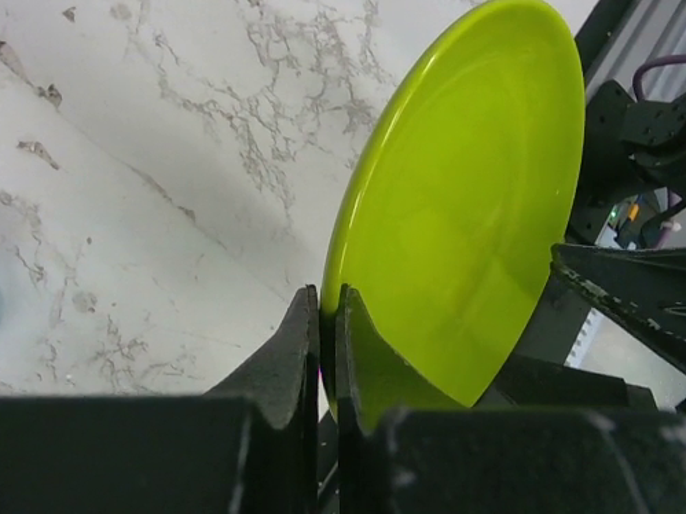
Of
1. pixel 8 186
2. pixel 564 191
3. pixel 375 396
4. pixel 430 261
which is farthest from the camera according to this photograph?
pixel 8 186

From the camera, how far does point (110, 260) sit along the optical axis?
1.089 ft

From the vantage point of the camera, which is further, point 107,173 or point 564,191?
point 107,173

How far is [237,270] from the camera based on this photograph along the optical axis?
36.1 centimetres

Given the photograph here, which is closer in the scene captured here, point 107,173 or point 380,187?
point 380,187

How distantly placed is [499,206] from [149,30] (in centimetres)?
27.7

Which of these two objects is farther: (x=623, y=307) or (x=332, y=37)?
(x=332, y=37)

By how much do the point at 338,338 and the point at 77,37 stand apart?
330 millimetres

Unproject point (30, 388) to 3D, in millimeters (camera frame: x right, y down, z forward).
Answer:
(-179, 75, 308)

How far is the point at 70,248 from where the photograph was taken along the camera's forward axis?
32.4cm

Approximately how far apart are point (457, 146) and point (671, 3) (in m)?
0.568

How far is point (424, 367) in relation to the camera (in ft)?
0.671

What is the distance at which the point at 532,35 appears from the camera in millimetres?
169

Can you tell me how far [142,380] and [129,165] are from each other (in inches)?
5.33

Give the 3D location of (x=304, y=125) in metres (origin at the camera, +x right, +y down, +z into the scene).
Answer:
(-0.028, -0.097, 0.394)

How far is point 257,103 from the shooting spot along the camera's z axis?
0.382m

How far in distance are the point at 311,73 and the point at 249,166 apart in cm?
9.1

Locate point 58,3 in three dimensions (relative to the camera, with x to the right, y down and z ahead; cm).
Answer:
(-18.5, -16.5, 33.8)

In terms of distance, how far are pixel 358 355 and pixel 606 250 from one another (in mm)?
130

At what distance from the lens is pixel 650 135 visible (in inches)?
15.08

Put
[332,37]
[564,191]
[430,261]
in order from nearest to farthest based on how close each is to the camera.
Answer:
[430,261]
[564,191]
[332,37]

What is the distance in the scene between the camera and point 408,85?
0.405 feet

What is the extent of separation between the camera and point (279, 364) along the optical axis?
0.303 ft
